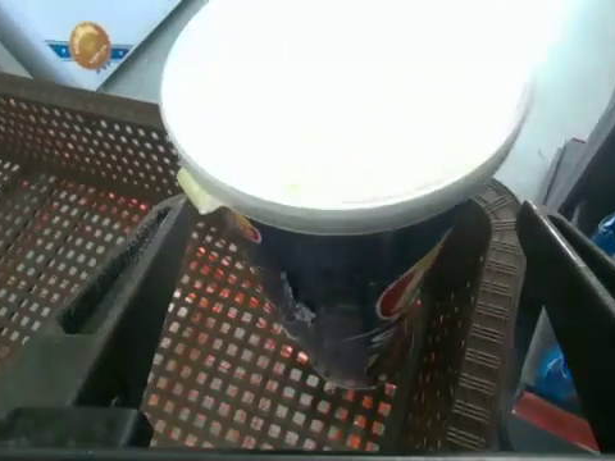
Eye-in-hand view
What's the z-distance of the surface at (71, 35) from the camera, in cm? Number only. 103.4
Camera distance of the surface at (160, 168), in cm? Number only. 31.0
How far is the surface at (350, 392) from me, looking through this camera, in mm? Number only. 253
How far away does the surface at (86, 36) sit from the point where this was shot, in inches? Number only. 41.6
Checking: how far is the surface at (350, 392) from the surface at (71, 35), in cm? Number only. 113.9
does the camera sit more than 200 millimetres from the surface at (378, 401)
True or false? True.
